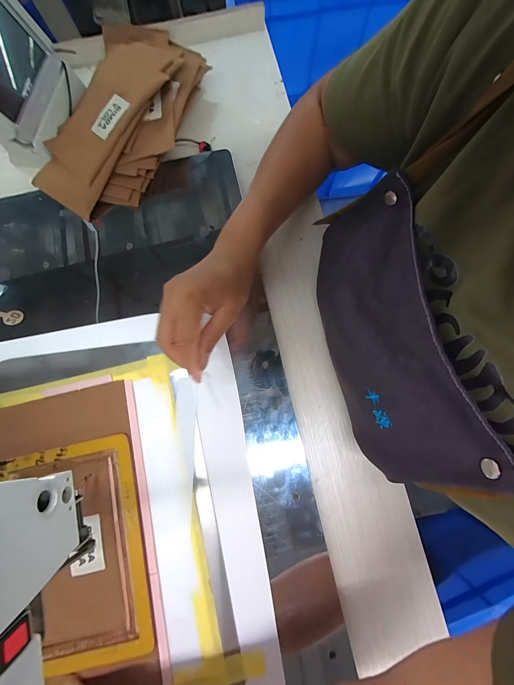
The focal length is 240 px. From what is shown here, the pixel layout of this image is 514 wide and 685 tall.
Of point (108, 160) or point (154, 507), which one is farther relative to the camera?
point (108, 160)

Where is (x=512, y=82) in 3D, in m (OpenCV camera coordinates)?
(0.141, -0.143, 0.135)

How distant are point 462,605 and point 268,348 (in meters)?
0.468

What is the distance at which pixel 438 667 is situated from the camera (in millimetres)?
192

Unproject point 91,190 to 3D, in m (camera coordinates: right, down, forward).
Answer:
(-0.230, -0.212, 0.341)

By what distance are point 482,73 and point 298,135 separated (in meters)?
0.161

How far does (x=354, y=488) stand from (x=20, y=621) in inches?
12.18

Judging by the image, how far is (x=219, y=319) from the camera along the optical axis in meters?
0.236

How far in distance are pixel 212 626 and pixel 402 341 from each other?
0.362m

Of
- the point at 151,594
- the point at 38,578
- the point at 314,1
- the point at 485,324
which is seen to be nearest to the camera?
the point at 485,324

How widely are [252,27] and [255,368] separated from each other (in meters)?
0.589

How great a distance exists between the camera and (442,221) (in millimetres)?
178

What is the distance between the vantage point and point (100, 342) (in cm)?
32.6

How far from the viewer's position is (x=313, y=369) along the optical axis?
1.063 feet

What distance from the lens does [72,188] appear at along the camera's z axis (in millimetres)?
350

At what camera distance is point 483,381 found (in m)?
0.167

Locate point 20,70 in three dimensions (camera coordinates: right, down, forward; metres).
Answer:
(-0.325, -0.374, 0.336)

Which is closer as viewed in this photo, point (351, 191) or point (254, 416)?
point (254, 416)

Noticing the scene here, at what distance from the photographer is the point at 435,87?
17.6 centimetres

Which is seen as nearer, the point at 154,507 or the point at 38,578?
the point at 38,578

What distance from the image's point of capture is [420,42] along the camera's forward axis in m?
0.172

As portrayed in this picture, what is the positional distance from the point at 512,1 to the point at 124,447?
46.4 cm

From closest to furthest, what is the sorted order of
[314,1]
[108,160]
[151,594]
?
1. [151,594]
2. [108,160]
3. [314,1]
